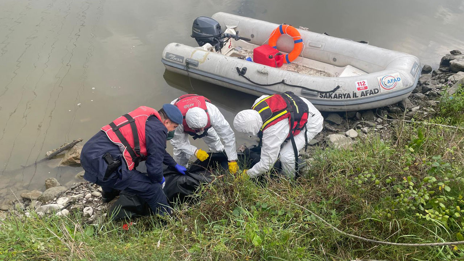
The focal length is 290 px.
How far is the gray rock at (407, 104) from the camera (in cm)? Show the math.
Endpoints: (400, 107), (410, 100)
True span ≈ 18.7 cm
Span in the image = sqrt((410 - 400)^2 + (107 - 100)^2) = 12 px
Distance from the camera = focal length * true span / span in the image = 290 * 18.7 / 12 = 451.9 cm
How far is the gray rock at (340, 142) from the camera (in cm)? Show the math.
Endpoints: (325, 140), (351, 143)
True span ≈ 33.6 cm
Span in the image = sqrt((351 - 325)^2 + (143 - 140)^2) = 26 px
Distance from the camera = focal length * true span / span in the image = 290 * 33.6 / 26 = 374.8 cm
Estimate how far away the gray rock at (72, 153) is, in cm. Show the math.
Endpoints: (60, 162), (80, 162)
True span ≈ 28.4 cm
Span in the image = 80 - 60 = 20 px
Distance from the camera = focal length * true span / span in the image = 290 * 28.4 / 20 = 411.8 cm
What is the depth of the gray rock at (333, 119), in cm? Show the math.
Endpoints: (326, 117), (342, 122)
True span ≈ 25.7 cm
Span in the image = sqrt((342 - 326)^2 + (122 - 117)^2) = 17 px
Distance from the camera = focal length * true span / span in the image = 290 * 25.7 / 17 = 438.4 cm
